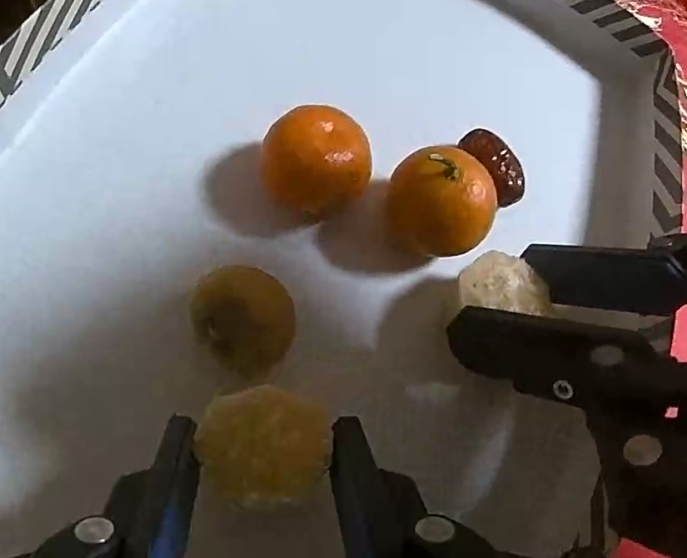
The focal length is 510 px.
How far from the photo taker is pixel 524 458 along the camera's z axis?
151 mm

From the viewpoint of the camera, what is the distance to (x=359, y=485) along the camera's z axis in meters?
0.092

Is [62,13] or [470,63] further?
[470,63]

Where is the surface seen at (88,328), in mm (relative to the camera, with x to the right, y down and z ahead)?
(-73, 14, 133)

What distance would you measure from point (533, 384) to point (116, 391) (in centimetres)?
10.9

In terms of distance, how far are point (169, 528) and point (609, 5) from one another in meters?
0.268

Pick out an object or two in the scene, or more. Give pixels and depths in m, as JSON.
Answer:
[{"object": "red date", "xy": [499, 164], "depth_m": 0.167}, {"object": "yellowish rough-skinned fruit", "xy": [261, 457], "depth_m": 0.105}, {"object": "small brownish-yellow fruit", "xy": [242, 318], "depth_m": 0.121}, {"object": "pale fruit", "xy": [499, 285], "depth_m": 0.145}]

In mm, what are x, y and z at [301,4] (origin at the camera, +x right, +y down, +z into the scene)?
(-14, -115, 193)

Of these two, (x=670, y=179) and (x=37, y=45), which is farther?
(x=670, y=179)

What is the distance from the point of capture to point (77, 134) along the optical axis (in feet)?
0.496

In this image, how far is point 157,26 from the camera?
17.3 centimetres

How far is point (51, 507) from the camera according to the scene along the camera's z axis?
11.4cm

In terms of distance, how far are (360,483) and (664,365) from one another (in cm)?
6.5

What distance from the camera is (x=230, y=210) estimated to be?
0.155 m

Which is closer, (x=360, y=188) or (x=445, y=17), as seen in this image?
(x=360, y=188)

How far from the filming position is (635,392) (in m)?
0.082

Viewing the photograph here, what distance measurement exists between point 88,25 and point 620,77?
0.244m

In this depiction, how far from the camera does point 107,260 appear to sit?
14.1cm
